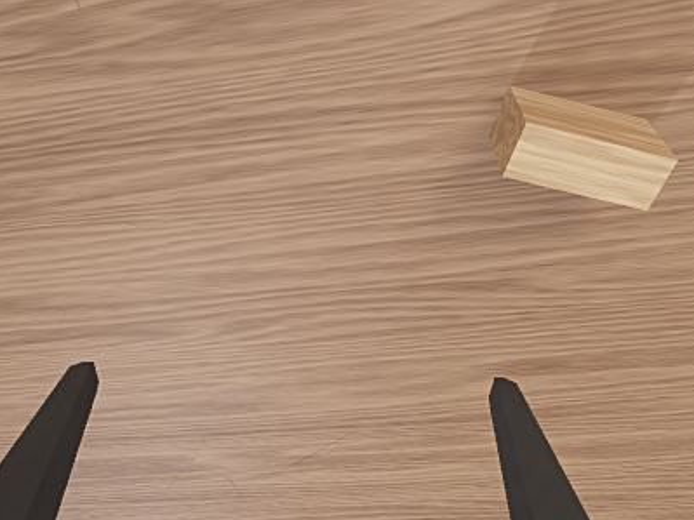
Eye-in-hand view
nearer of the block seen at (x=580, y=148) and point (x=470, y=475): the block seen at (x=580, y=148)
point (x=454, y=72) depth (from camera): 19.2cm
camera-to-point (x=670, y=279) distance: 23.7cm
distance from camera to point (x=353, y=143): 20.8cm
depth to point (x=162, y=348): 26.7cm
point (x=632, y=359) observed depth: 26.2cm
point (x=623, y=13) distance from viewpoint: 18.0cm
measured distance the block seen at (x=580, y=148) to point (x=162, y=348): 17.7cm
